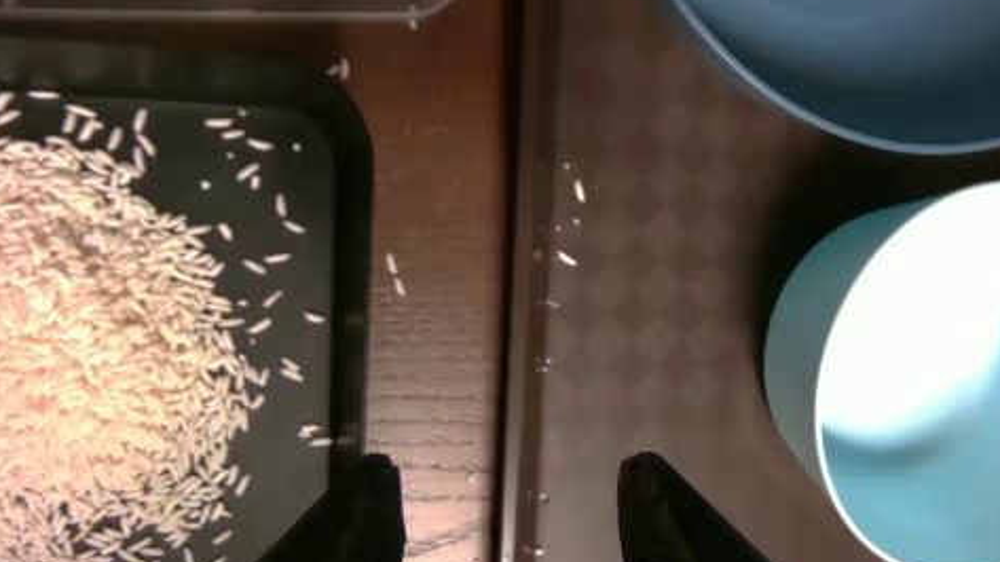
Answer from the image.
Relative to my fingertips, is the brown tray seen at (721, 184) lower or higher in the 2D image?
higher
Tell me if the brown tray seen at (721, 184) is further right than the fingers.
yep
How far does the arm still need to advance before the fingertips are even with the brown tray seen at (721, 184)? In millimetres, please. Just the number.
142
